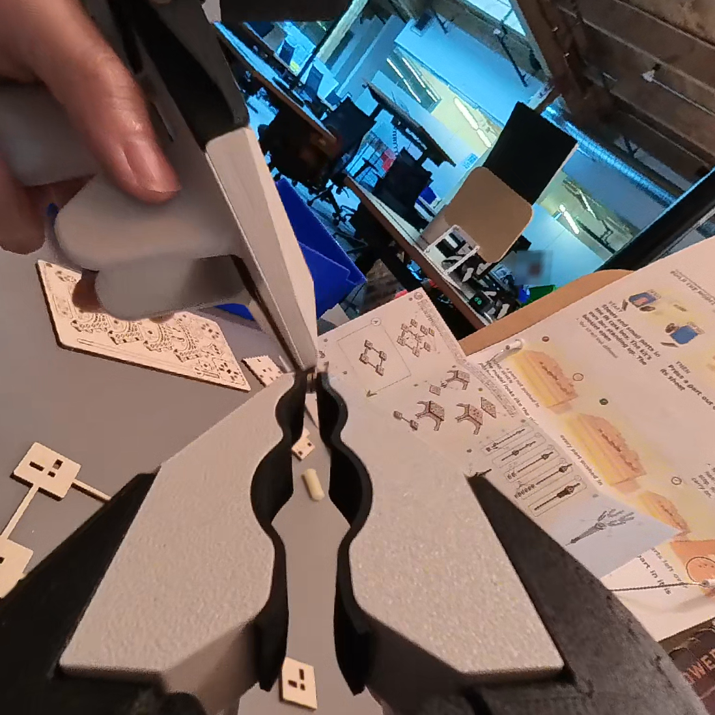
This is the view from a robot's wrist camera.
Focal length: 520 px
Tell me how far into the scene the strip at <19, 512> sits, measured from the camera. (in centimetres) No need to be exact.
Around 21 cm.
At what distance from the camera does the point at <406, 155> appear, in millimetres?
The point at <406, 155> sits about 4804 mm away.
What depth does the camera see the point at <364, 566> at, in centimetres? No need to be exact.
About 7 cm.
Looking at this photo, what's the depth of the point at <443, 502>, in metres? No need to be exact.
Roughly 0.09 m from the viewpoint.
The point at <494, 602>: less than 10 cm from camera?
Yes
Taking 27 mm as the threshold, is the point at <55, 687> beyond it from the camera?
Yes
